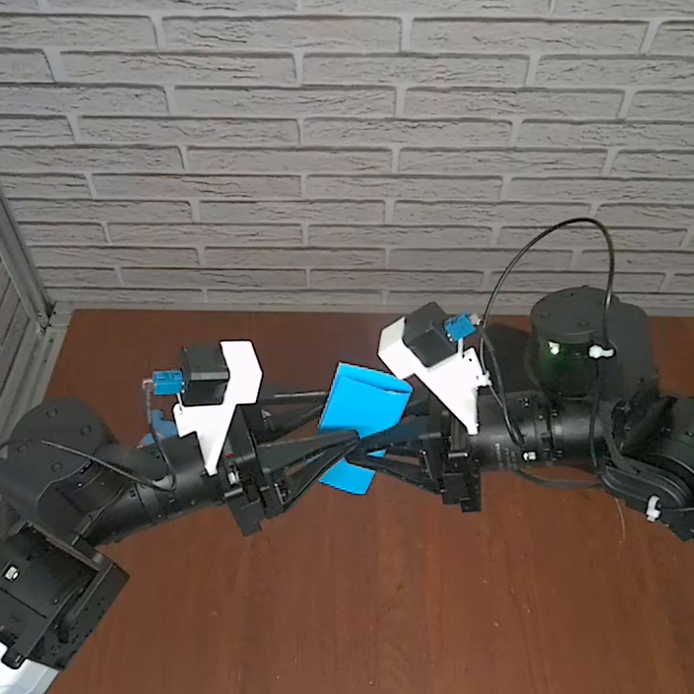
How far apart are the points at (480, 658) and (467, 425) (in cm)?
47.6
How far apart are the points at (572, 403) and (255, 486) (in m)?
0.22
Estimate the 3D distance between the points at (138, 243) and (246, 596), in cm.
59.6
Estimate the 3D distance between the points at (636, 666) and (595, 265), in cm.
63.1
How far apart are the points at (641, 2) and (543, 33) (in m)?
0.12
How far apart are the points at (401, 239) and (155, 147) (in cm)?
40.3
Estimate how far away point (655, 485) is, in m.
0.43
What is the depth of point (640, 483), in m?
0.44
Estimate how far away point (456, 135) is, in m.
1.01
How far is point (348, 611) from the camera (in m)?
0.90
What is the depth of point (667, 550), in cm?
95.4
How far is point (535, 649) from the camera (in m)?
0.87
